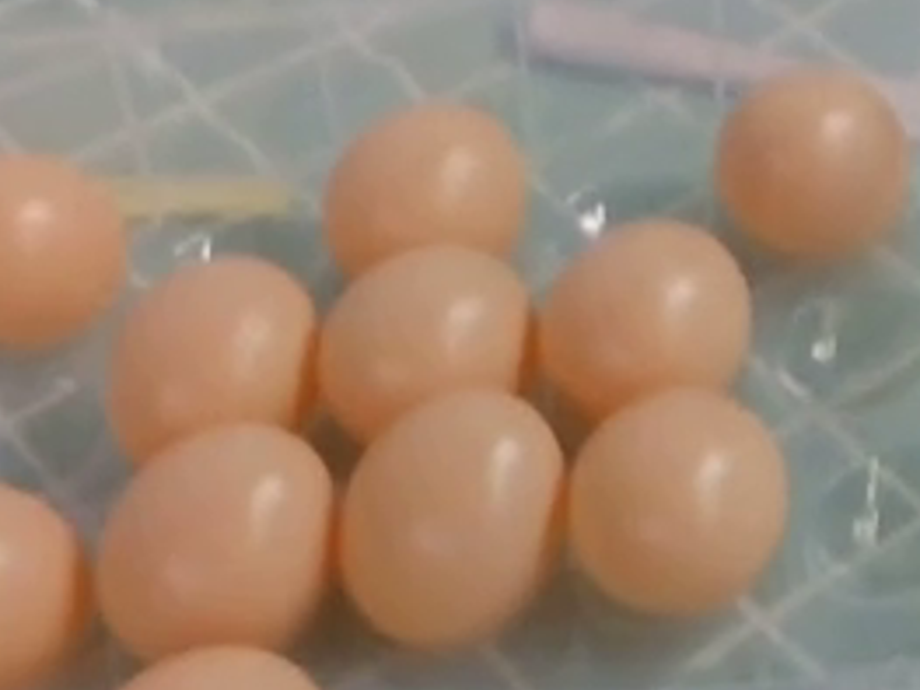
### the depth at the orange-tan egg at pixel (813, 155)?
It's 47.0 cm away.

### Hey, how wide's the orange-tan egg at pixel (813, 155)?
Best guess: 4.4 cm.

